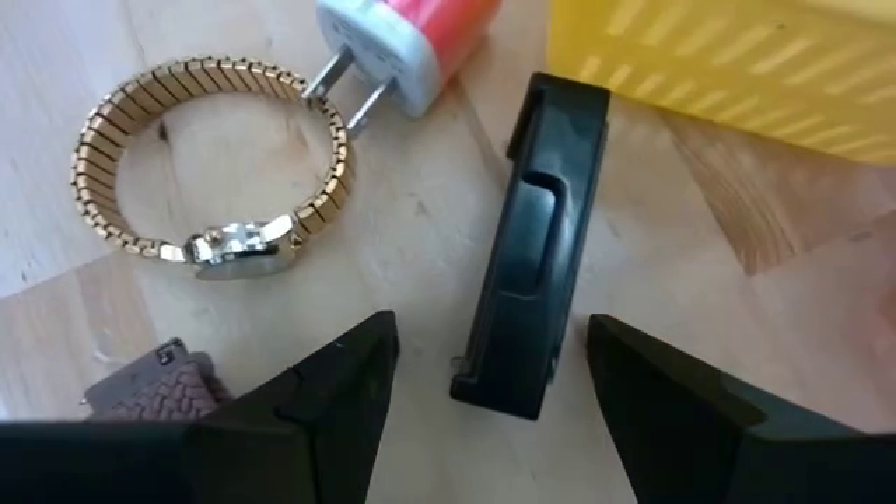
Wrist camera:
Query: Quick check: width of the black clip?
Result: 15 millimeters
Query: What's the distance between the black clip at (529,245) and the pink-and-white plug at (406,41)?
Result: 48 millimeters
Query: Before I go further, how long is the black clip?
Result: 61 millimeters
